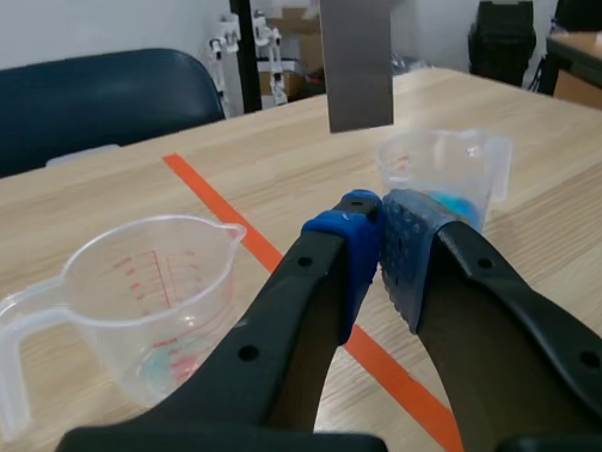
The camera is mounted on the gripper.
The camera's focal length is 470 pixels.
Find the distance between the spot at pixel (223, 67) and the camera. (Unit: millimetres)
2116
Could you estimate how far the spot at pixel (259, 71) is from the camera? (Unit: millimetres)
2365
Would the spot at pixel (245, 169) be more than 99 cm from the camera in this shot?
No
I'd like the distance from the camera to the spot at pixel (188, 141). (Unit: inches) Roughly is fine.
24
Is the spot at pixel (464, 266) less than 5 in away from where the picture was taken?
Yes
